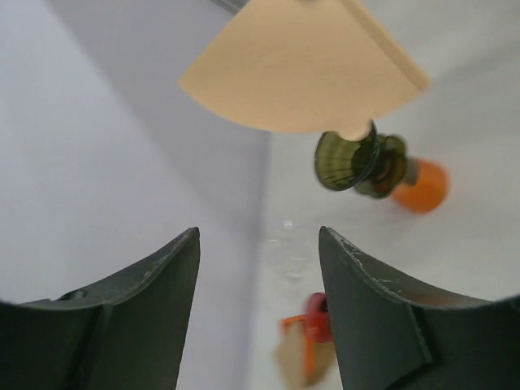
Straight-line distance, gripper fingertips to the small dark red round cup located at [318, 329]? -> roughly 40.6 cm
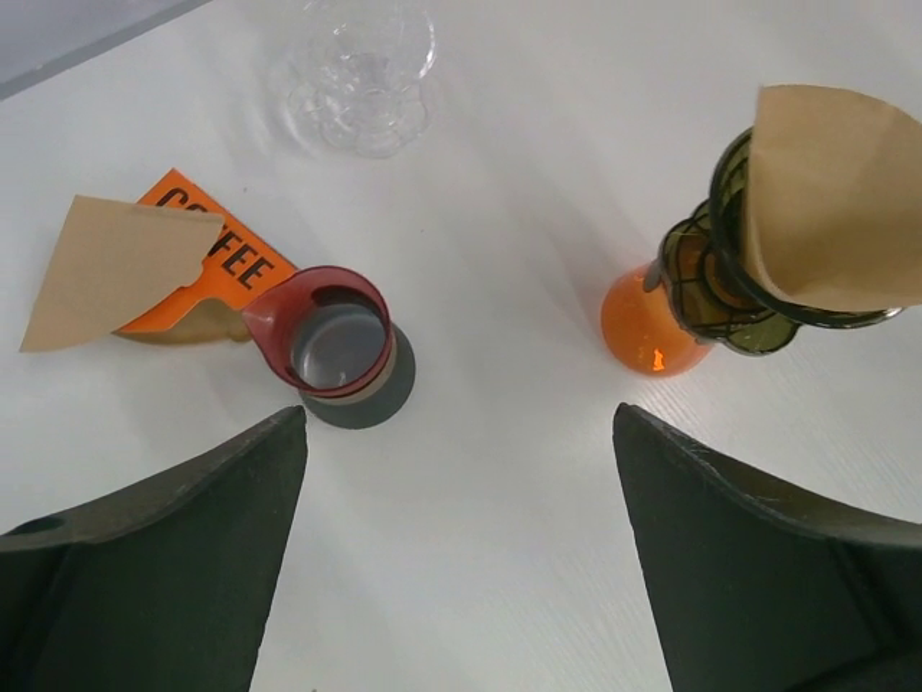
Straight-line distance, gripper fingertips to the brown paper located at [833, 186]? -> roughly 22.2 cm
